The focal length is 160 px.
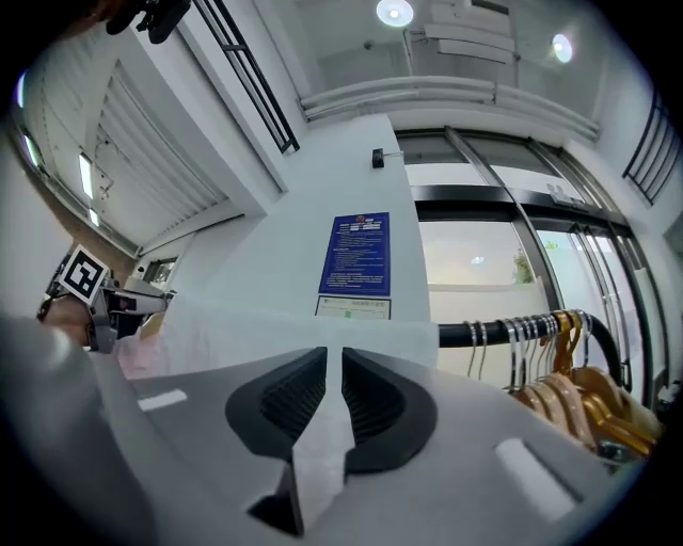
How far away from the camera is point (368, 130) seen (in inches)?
59.64

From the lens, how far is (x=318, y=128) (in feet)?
7.06

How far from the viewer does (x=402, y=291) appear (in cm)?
58.5

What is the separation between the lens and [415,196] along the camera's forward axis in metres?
1.14

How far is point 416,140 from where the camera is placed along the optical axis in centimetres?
200.8

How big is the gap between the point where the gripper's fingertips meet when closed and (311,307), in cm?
58.3

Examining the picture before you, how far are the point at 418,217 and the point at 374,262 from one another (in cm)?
78.4

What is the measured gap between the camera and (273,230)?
104.1 centimetres

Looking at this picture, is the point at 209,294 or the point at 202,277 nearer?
the point at 209,294

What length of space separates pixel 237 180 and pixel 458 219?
163.6cm

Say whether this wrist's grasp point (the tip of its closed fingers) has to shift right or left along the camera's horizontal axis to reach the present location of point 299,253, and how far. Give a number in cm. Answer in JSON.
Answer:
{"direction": "left", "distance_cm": 20.5}

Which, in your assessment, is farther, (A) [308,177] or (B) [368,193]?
(A) [308,177]

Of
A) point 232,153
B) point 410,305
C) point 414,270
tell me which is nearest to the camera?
point 410,305

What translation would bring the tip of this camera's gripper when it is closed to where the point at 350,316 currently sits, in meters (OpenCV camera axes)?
(0.051, 0.123, 0.493)

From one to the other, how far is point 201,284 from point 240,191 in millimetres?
793

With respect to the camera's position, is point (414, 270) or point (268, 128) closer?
point (414, 270)

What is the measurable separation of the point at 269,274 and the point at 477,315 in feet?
3.92

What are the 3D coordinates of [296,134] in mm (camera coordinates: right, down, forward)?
(-635, -2008, 1947)

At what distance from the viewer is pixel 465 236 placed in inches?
39.44

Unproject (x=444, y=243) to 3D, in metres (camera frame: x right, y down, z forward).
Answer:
(0.751, -0.187, 1.025)

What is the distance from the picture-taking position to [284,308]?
71.1cm

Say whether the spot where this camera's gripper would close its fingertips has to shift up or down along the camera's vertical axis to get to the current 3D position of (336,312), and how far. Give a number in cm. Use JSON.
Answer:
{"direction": "down", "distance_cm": 11.7}

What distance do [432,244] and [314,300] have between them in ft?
2.99

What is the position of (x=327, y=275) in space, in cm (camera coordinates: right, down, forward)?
(-5.3, 2.6, 72.0)

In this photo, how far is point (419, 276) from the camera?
0.59 metres

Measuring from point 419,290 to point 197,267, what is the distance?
1.72m

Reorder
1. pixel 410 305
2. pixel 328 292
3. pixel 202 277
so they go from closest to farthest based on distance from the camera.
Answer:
pixel 410 305 → pixel 328 292 → pixel 202 277
